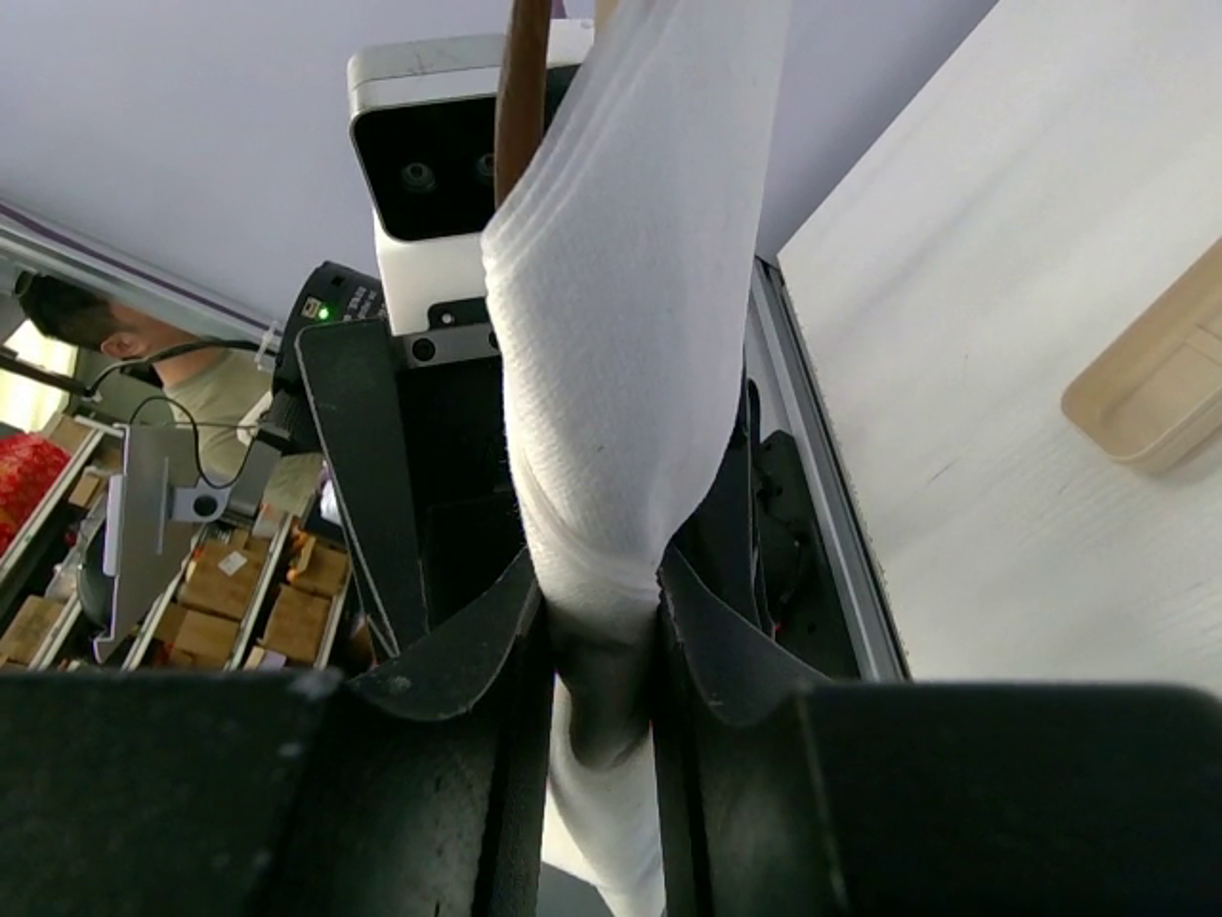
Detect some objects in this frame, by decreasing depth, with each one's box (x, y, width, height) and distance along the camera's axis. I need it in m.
cardboard box: [227, 527, 44, 33], 3.093 m
cardboard box: [42, 415, 50, 40], 3.050 m
cardboard box: [262, 586, 68, 79], 3.018 m
metal storage rack: [223, 516, 71, 155], 3.014 m
cardboard box: [178, 541, 85, 80], 2.955 m
red bag: [0, 434, 71, 122], 2.875 m
cardboard box: [170, 611, 69, 58], 2.819 m
cardboard box: [155, 602, 34, 42], 2.798 m
metal storage rack: [0, 420, 122, 251], 2.793 m
cardboard box: [0, 596, 63, 69], 2.622 m
beige plastic tray: [1062, 239, 160, 235], 0.291 m

